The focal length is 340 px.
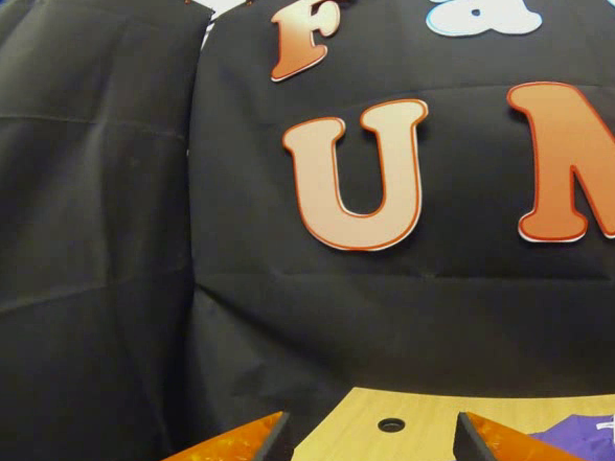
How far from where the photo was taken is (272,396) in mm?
845

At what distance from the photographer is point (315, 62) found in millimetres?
825

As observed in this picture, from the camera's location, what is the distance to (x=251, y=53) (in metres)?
0.963

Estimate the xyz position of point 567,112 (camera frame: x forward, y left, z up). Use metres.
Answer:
(0.455, -0.467, 0.279)

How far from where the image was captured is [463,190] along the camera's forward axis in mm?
597

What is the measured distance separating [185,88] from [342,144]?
25.97 inches

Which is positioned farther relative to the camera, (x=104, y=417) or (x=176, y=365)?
(x=176, y=365)

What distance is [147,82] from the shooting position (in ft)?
2.827

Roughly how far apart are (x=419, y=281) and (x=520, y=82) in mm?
532

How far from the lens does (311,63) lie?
0.834m

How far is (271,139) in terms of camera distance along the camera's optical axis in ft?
2.921

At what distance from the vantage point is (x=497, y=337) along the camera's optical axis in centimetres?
58.0

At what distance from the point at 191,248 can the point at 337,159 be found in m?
0.577

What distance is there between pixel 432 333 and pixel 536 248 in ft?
1.007

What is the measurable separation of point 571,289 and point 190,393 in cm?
107.0

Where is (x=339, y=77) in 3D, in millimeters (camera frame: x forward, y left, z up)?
(775, -63, 446)

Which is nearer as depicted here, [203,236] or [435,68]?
[435,68]

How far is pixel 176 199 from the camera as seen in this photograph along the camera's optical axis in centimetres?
98.6

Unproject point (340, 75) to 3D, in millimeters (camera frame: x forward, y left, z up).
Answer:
(773, -65, 452)

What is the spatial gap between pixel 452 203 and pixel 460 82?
303mm
